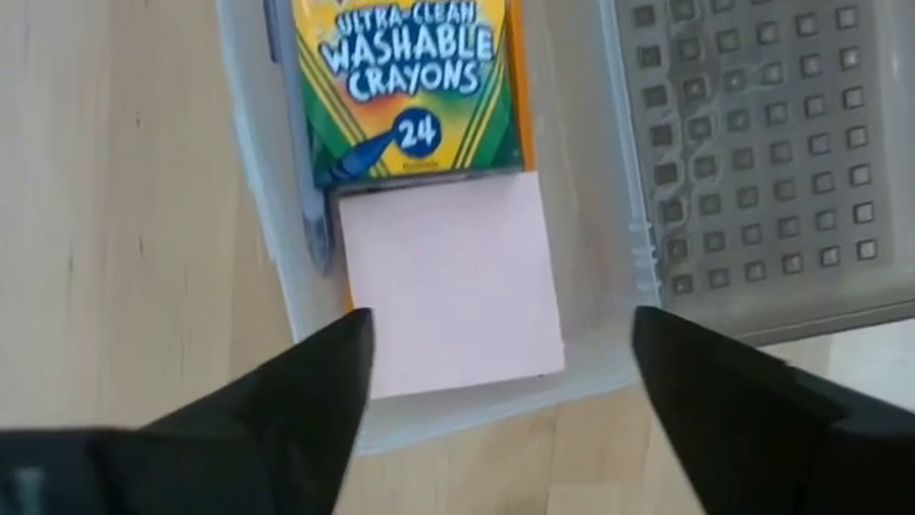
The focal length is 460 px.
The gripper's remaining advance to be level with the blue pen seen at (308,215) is 3 in.
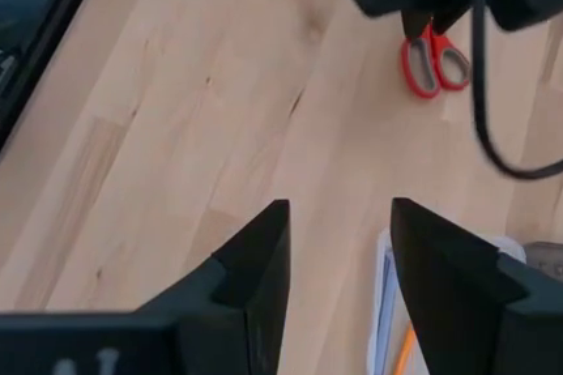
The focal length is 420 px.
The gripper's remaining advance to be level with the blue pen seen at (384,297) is 9 in.
